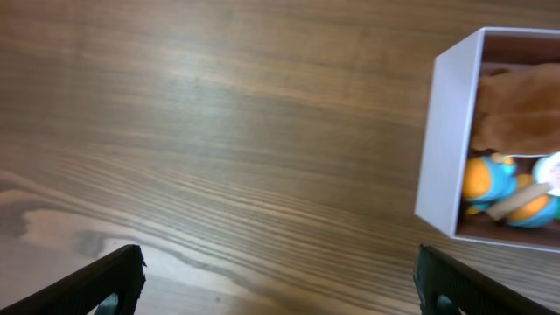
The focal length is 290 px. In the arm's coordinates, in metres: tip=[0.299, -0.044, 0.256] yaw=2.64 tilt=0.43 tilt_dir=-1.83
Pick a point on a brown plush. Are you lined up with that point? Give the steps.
Brown plush: pixel (516, 119)
Going straight down, the gripper lands at: (303, 177)
Gap right in the picture ≈ 0.202 m
Gap up in the picture ≈ 0.065 m
Picture right, in the arm's axes = (cos(yaw), sin(yaw)) = (cos(2.64), sin(2.64)) = (-0.877, 0.481)
Picture up, in the arm's axes = (-sin(yaw), cos(yaw)) = (-0.481, -0.877)
Move = gap right * picture right + gap up * picture up = 0.202 * (-0.877, 0.481) + 0.065 * (-0.481, -0.877) = (-0.208, 0.040) m
Target = tip + move = (0.299, -0.044) + (-0.208, 0.040) = (0.091, -0.004) m
Distance to move = sqrt((-0.208)^2 + 0.040^2) = 0.212 m
Lined up (within 0.02 m)? 0.212 >= 0.02, so no
